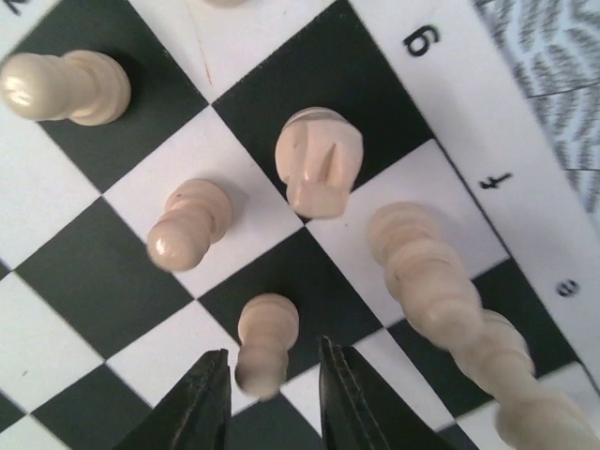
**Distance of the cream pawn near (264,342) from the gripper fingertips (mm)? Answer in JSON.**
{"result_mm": 9}

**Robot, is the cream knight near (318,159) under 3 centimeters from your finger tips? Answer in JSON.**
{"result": false}

